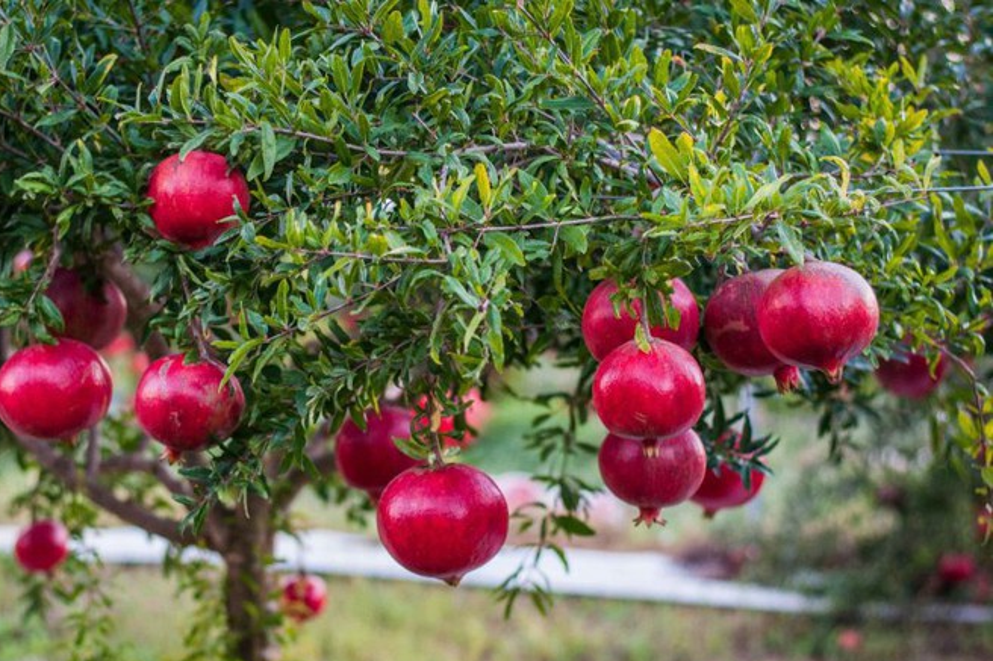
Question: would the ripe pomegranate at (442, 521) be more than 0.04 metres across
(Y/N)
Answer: Y

